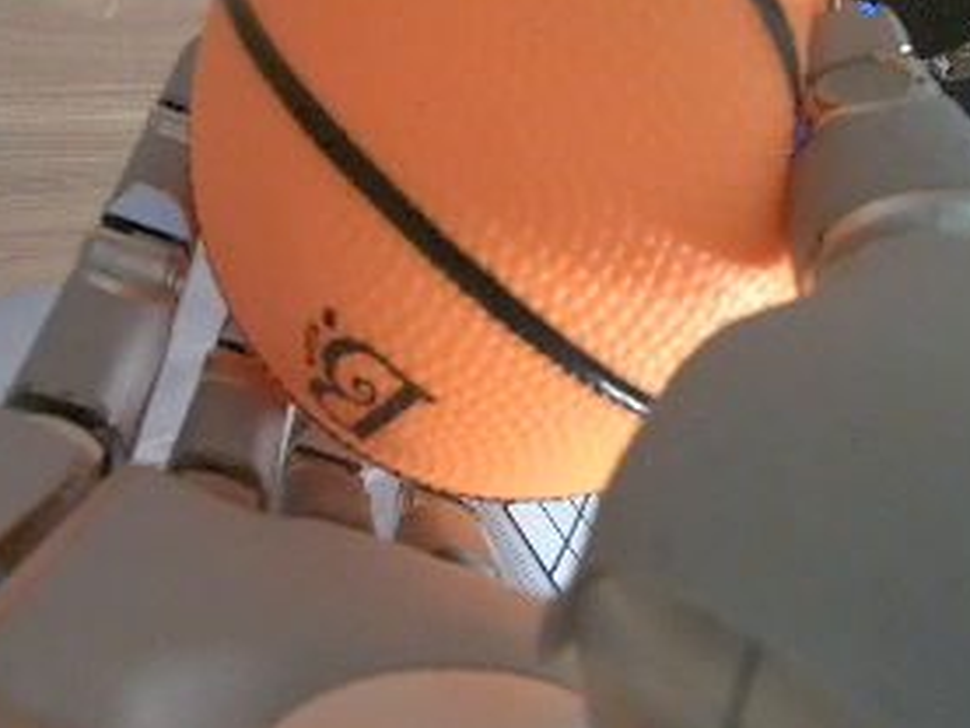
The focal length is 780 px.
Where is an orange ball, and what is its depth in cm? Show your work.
Position in the image: (499, 131)
Edges: (199, 75), (794, 146)
Size in pixels = sqrt((794 - 199)^2 + (146 - 75)^2) = 599 px
Actual size: about 7.6 cm
Distance from the camera = focal length * actual size / size in pixels = 780 * 7.6 / 599 = 9.9 cm
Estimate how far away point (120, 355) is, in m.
0.103
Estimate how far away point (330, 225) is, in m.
0.098
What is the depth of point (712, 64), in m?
0.087
